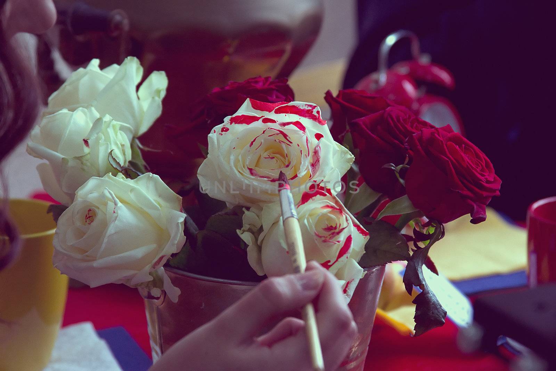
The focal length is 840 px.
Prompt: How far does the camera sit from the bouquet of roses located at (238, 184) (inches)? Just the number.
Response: 16.1

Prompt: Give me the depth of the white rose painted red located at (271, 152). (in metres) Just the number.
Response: 0.414

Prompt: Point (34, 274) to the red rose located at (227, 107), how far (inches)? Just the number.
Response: 7.2

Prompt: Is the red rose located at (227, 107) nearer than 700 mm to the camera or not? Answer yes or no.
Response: yes

